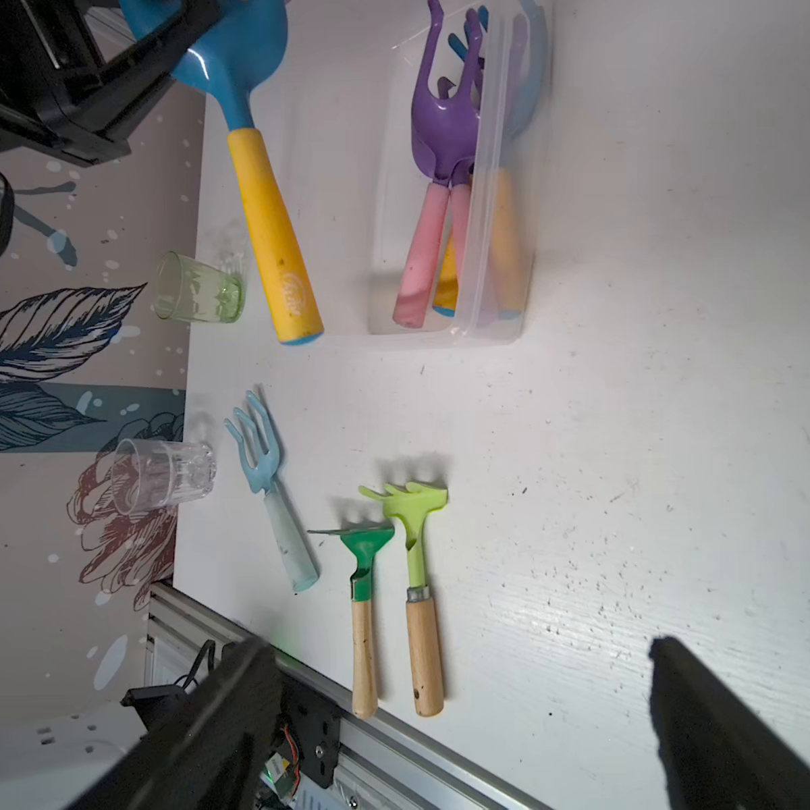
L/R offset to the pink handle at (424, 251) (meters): left: 0.025
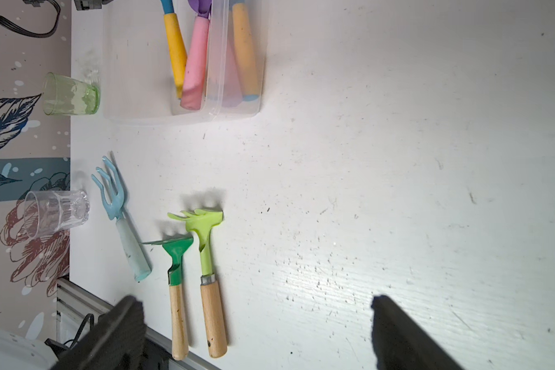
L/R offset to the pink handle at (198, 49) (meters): left: 0.065
